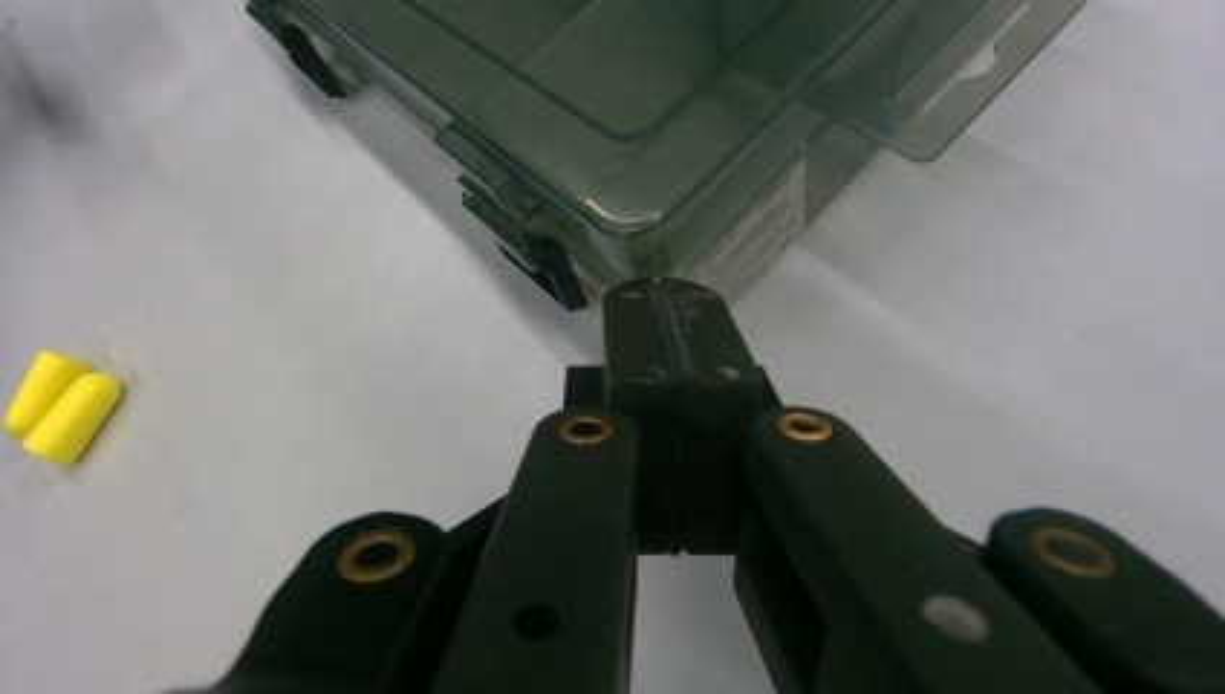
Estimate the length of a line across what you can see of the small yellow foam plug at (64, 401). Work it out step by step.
True size: about 2.6 cm
Opposite edges: (35, 455), (84, 366)
Size in pixels = sqrt((84 - 35)^2 + (455 - 366)^2) = 102 px
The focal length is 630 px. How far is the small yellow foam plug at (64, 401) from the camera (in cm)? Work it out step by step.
Distance from the camera = focal length * true size / size in pixels = 630 * 2.6 / 102 = 16.1 cm
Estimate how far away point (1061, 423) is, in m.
0.110
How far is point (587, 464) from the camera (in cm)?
6.9
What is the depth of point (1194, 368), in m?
0.108
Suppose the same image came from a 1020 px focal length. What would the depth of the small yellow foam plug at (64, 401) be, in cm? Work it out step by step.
Distance from the camera = focal length * true size / size in pixels = 1020 * 2.6 / 102 = 26.0 cm
